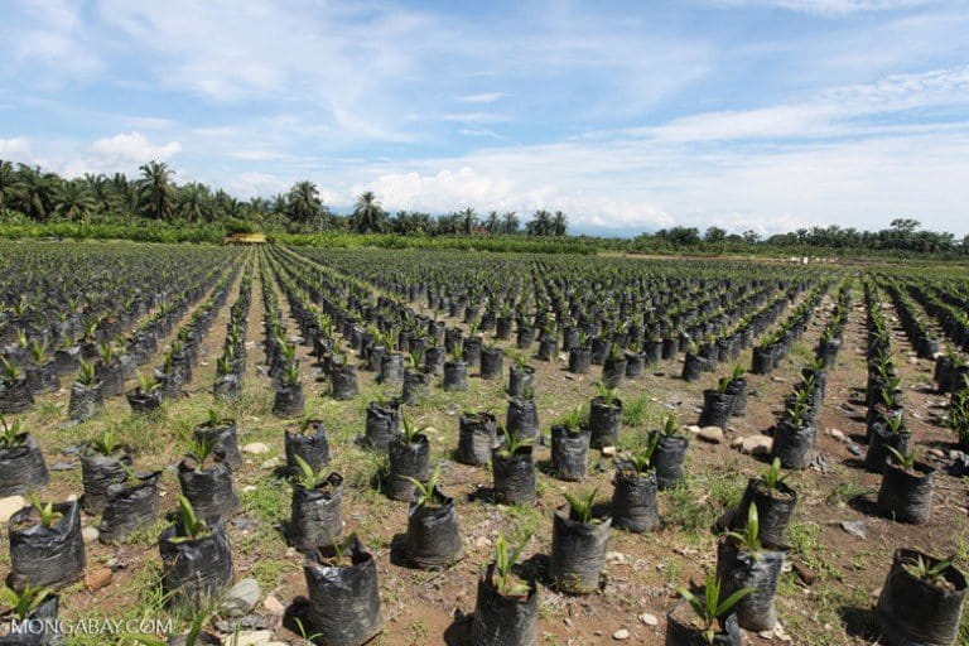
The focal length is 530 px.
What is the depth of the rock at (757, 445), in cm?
629.7
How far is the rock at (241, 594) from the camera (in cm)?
353.7
